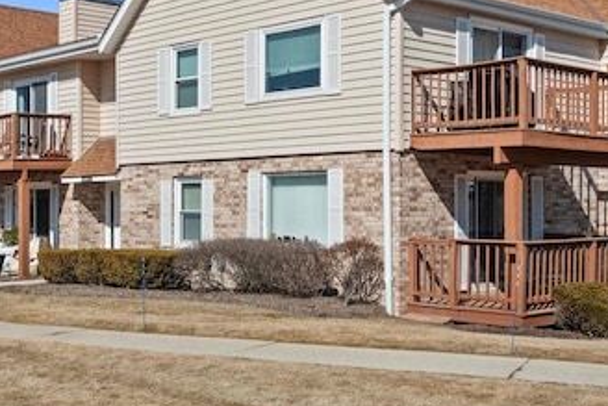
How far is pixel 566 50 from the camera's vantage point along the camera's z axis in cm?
1995

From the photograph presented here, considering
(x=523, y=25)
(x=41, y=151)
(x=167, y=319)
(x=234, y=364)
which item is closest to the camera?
(x=234, y=364)

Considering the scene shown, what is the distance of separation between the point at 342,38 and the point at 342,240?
3500 millimetres

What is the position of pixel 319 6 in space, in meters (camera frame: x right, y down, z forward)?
(0.28, -3.51, 18.07)

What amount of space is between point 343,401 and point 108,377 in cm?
271

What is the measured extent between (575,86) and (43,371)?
33.8 ft

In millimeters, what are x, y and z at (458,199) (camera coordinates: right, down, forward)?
(2687, -68, 17817)

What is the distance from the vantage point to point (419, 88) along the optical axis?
1684 cm

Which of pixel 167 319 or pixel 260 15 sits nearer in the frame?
pixel 167 319

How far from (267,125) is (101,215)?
7403 mm

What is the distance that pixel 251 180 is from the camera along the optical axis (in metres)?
19.3

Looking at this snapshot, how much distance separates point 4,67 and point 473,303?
15482mm

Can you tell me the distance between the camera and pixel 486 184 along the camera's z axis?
18.7 meters

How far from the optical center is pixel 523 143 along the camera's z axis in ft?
49.6

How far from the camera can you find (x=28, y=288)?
67.3 ft

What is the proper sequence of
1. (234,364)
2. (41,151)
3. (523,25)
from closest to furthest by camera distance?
(234,364), (523,25), (41,151)

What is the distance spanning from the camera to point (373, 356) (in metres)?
11.6

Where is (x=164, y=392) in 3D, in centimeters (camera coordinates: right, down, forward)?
(-133, 179, 967)

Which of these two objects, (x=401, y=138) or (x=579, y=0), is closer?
(x=401, y=138)

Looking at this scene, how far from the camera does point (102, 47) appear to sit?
22.8m

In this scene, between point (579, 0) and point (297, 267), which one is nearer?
point (297, 267)

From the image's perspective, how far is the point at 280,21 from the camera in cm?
1878

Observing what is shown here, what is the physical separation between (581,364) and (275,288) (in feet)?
25.3
